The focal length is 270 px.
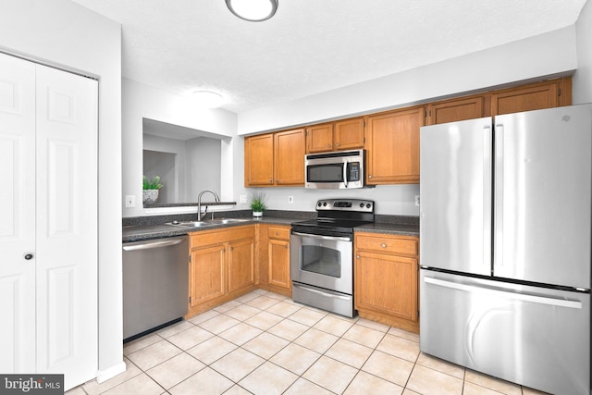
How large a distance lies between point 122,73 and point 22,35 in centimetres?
121

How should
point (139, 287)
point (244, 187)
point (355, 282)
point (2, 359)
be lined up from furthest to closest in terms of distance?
point (244, 187) > point (355, 282) > point (139, 287) > point (2, 359)

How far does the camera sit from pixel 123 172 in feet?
9.02

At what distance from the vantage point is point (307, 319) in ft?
9.03

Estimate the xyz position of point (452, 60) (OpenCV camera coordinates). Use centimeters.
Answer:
(138, -120, 241)

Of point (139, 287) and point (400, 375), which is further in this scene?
point (139, 287)

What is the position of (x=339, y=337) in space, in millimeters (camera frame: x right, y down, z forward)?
(377, 1225, 2404)

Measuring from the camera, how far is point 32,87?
156 cm

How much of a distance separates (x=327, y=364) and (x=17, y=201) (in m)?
2.21

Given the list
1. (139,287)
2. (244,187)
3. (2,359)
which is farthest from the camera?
(244,187)

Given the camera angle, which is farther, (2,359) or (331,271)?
(331,271)

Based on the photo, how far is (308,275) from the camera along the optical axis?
3043mm

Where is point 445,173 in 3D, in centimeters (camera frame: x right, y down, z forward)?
(110, -18, 201)

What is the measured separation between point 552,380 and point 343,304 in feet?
5.11

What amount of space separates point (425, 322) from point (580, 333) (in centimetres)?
86

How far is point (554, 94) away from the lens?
6.94 feet

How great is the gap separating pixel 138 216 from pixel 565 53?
3937 mm

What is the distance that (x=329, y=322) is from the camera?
270 cm

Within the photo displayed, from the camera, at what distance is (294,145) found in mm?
3592

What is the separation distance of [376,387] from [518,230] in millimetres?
1342

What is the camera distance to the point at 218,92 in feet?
10.4

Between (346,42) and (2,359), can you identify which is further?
(346,42)

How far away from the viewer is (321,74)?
9.00ft
